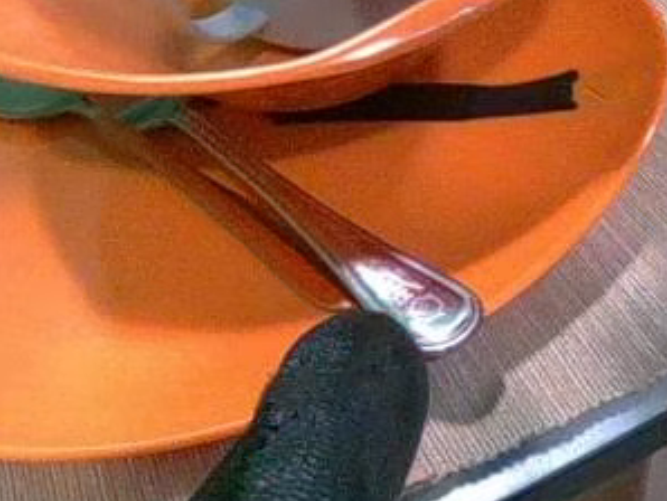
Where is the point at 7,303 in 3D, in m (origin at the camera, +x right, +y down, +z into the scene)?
(-0.080, 0.014, 0.238)

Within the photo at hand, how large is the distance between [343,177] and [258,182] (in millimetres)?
23

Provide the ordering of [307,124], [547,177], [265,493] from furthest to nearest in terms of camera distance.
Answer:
1. [307,124]
2. [547,177]
3. [265,493]

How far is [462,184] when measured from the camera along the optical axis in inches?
9.28

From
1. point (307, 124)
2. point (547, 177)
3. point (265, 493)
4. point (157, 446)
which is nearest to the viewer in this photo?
point (265, 493)

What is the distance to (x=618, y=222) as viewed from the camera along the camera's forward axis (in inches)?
8.68

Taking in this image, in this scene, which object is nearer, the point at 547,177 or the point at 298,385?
the point at 298,385

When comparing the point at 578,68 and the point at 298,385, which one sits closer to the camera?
the point at 298,385

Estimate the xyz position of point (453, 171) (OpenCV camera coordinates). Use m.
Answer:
(0.032, -0.021, 0.239)

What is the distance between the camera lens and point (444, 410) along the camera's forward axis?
198mm

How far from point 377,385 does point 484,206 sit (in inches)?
6.00

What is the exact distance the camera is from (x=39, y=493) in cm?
20.9

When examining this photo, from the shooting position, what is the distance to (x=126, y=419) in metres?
0.203

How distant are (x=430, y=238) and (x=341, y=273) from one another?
0.089 ft

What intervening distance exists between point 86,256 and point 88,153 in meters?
0.038

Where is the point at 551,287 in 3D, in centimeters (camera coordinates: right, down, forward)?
(5.2, 0.9, 21.3)

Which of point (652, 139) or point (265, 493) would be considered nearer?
point (265, 493)

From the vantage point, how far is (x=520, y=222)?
0.721 feet

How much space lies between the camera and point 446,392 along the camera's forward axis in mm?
201

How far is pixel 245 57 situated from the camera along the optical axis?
10.18 inches

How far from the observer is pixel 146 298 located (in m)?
0.233

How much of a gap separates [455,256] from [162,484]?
0.085 metres

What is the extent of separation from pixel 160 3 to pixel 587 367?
0.432ft
